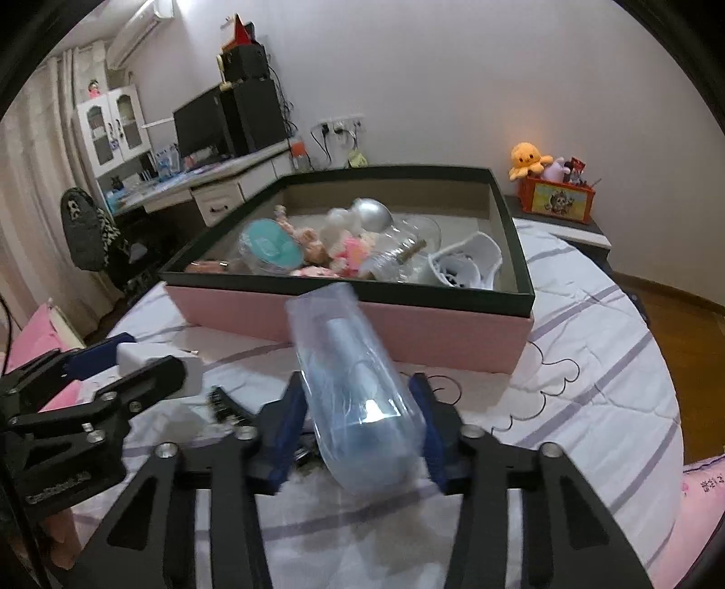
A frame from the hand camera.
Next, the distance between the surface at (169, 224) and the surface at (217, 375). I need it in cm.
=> approx. 196.1 centimeters
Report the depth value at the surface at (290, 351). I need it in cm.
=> approx. 18.3 centimeters
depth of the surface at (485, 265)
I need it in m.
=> approx. 0.149 meters
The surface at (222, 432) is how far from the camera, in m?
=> approx. 0.141 meters
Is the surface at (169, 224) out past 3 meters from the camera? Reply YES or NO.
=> NO
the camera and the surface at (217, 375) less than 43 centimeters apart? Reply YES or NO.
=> YES
